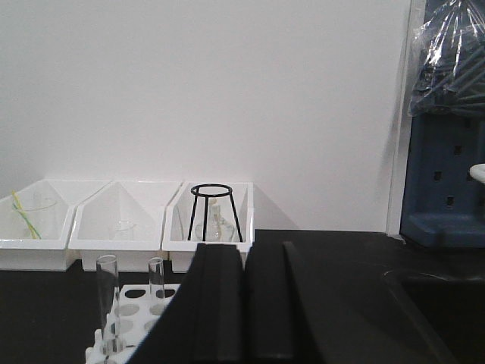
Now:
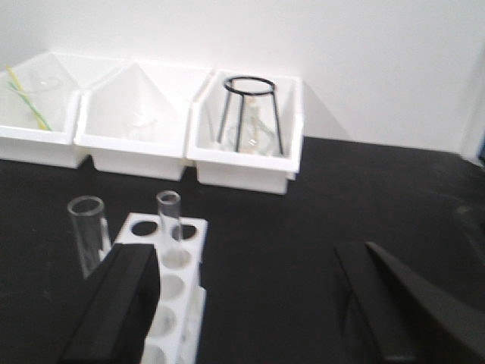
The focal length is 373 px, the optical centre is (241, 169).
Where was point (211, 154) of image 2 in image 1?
[183, 245]
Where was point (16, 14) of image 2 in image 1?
[17, 151]
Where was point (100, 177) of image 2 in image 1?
[88, 276]
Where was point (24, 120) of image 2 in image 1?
[21, 235]
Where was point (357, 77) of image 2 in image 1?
[294, 179]
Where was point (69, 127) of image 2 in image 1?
[63, 234]
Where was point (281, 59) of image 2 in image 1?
[234, 169]
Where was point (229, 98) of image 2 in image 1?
[196, 201]
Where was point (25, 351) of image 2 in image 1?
out of view
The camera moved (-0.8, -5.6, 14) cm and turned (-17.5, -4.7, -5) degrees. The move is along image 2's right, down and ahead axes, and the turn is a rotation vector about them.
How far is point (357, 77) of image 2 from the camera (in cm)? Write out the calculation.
In image 1: (294, 179)
Lens distortion: small
Corrected for the turn = (294, 179) rotated by (17.5, 4.7, 5) degrees = (333, 68)
Shift in x = 333 - 357 = -24 px
Pixels from centre = 333 - 241 = 92 px
Depth = (focal length · move right - pixels from centre · move ahead) / shift = (373 · (-0.8) - 92 · 14) / (-24) = (-298.4 - 1288) / (-24) = -1586.4 / (-24) = 66.1 cm
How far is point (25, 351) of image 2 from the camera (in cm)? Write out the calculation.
In image 1: out of view, so can't triangulate
Estimated depth ≈ 32.2 cm
